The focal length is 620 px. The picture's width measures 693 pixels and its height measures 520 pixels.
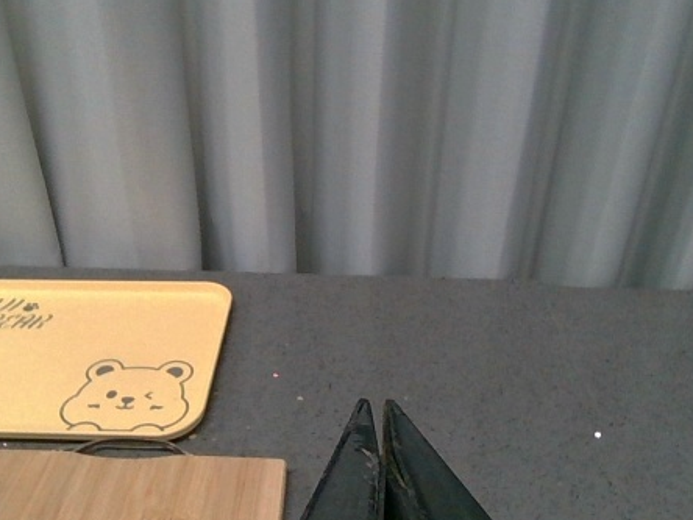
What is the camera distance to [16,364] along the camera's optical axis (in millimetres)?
555

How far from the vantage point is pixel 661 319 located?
0.654m

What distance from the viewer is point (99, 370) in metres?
0.550

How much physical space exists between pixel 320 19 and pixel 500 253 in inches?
12.52

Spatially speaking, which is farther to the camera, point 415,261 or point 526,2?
point 415,261

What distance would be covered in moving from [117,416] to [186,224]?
0.851 feet

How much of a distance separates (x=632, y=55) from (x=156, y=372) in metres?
0.540

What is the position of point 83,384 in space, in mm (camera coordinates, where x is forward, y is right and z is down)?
(532, -232, 110)

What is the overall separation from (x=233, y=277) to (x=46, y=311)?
205mm

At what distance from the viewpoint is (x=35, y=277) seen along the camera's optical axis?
27.32 inches

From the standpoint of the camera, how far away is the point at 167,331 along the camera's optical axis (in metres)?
0.608

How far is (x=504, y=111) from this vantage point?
64.1 cm

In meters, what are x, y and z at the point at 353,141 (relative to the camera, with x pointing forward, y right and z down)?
(0.664, 0.007, -0.125)

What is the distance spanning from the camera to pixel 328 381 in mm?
550

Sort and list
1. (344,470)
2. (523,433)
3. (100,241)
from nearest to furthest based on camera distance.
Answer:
(344,470)
(523,433)
(100,241)

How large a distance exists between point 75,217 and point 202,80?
0.220m

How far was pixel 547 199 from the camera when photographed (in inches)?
28.27

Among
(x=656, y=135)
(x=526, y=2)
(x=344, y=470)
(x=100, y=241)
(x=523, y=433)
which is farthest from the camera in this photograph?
(x=100, y=241)

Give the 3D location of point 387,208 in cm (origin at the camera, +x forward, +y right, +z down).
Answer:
(69.6, 4.5, -5.7)

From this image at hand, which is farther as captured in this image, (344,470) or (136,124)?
(136,124)

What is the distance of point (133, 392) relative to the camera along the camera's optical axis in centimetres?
52.5

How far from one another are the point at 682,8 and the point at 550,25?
116 millimetres

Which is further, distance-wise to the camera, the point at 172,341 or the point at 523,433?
the point at 172,341
